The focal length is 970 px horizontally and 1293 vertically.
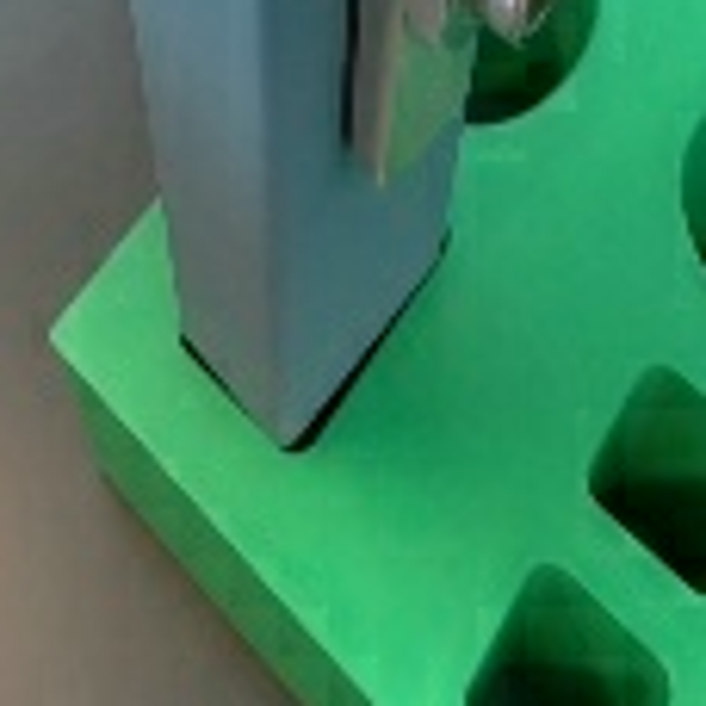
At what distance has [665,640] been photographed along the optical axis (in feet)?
0.587

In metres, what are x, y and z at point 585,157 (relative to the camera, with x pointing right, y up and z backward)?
(0.051, 0.033, -0.218)

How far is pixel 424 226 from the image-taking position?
183 millimetres

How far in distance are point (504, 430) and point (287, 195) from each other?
0.075 meters

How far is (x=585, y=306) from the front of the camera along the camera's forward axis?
0.204m

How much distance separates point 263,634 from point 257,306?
71 millimetres

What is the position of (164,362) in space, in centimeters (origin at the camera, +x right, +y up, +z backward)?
(-3.9, -0.1, -19.8)

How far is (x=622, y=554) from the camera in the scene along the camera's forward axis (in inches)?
7.28

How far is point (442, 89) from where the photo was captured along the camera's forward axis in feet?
0.446

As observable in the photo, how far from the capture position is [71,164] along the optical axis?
0.274 metres

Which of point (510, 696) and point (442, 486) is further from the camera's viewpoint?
point (510, 696)

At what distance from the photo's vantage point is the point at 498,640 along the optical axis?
0.183m

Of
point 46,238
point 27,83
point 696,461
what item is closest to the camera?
point 696,461

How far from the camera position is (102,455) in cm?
22.7

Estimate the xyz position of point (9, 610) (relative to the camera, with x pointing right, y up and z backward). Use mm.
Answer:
(-81, -45, -227)

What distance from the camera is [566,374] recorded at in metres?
0.198

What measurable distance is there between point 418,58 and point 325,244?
0.035m

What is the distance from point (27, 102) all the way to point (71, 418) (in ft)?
0.274

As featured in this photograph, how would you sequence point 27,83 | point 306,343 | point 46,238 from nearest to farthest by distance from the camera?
point 306,343 → point 46,238 → point 27,83

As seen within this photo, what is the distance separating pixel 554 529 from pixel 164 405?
0.253 ft

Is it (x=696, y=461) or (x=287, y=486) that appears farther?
(x=696, y=461)

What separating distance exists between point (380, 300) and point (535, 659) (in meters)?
0.066

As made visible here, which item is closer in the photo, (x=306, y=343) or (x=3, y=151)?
(x=306, y=343)
